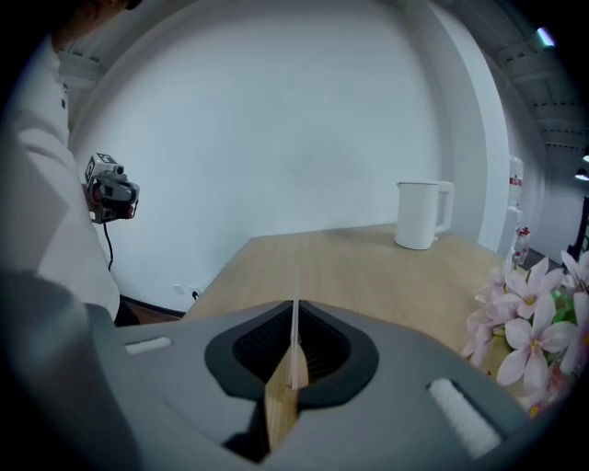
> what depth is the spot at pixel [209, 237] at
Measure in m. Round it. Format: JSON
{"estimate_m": 0.73}
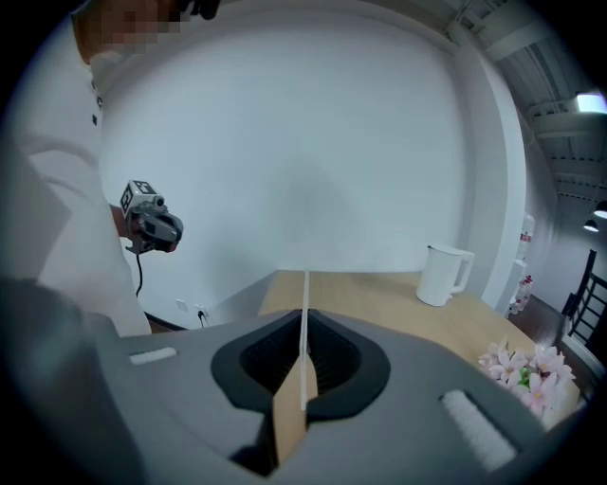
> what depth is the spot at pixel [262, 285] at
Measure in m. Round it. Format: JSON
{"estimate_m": 0.75}
